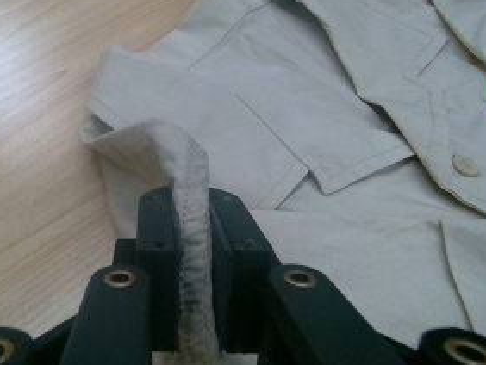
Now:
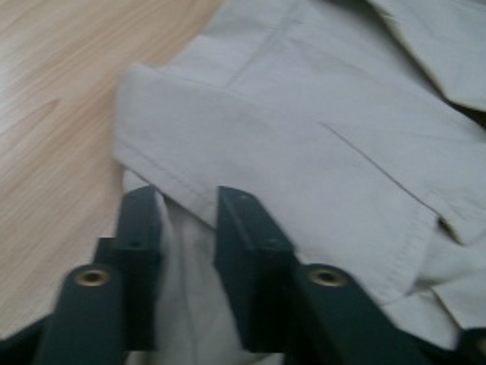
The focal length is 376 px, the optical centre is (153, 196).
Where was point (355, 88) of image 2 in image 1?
[296, 80]
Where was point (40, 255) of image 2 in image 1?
[31, 172]
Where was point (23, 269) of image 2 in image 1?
[17, 179]
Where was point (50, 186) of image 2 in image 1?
[48, 129]
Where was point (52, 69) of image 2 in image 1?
[67, 48]
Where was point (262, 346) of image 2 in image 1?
on the gripper
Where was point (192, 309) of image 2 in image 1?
[124, 215]
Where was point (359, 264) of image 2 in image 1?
[251, 200]
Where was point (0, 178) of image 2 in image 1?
[14, 120]
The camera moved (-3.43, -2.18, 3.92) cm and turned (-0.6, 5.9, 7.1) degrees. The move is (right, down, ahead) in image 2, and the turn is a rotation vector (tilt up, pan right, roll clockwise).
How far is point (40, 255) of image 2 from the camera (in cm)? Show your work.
Same point in image 1: (31, 172)
Lens distortion: small
Without the rotation = (31, 172) rotated by (0.6, -5.9, -7.1) degrees = (-16, 185)
Parallax in y = 185 - 255 = -70 px
Pixels from centre = 185 - 196 = -11 px
Depth = (focal length × move down - pixels from centre × move ahead) / parallax = (376 × (-2.18) - (-11) × 3.92) / (-70) = (-819.68 - (-43.12)) / (-70) = -776.56 / (-70) = 11.1 cm
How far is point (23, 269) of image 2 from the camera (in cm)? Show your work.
Same point in image 1: (17, 179)
Lens distortion: small
Without the rotation = (17, 179) rotated by (0.6, -5.9, -7.1) degrees = (-30, 194)
Parallax in y = 194 - 269 = -75 px
Pixels from centre = 194 - 196 = -2 px
Depth = (focal length × move down - pixels from centre × move ahead) / parallax = (376 × (-2.18) - (-2) × 3.92) / (-75) = (-819.68 - (-7.84)) / (-75) = -811.84 / (-75) = 10.8 cm
